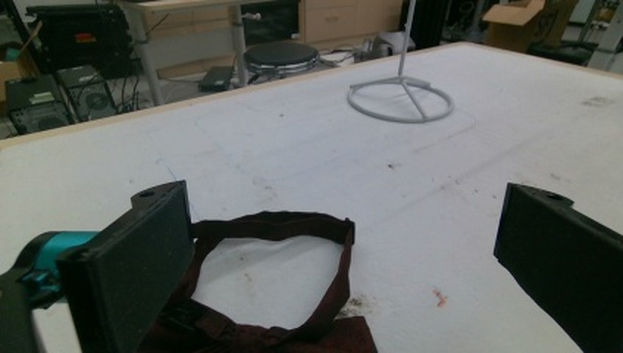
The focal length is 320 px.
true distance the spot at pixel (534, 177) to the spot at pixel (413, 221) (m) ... 0.137
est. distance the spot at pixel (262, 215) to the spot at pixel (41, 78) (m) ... 1.594
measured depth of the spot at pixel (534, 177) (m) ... 0.284
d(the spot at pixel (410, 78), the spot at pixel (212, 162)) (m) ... 0.333
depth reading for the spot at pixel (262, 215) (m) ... 0.220
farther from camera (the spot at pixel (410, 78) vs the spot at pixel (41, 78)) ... spot at pixel (41, 78)
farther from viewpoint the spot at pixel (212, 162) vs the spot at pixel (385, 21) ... spot at pixel (385, 21)
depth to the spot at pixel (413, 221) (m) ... 0.236
